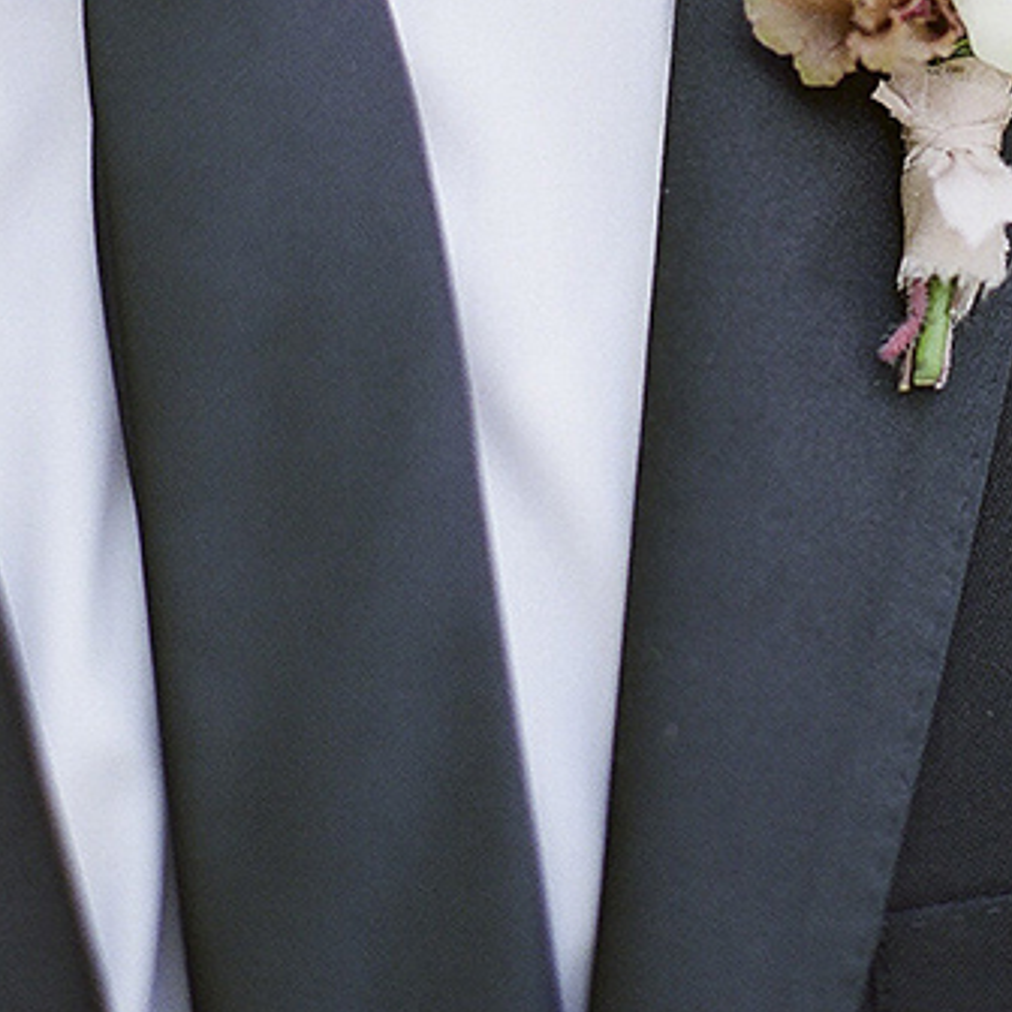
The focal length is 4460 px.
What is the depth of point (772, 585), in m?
0.64
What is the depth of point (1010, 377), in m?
0.67
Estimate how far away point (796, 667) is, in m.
0.64
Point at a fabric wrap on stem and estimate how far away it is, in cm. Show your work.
Pixel: (956, 176)
Edges: (950, 58), (965, 311)
Span in pixels = sqrt((965 - 950)**2 + (311 - 58)**2) = 253 px
Real span ~ 3.7 cm
Distance from the camera = focal length * real span / span in pixels = 4460 * 3.7 / 253 = 65.2 cm
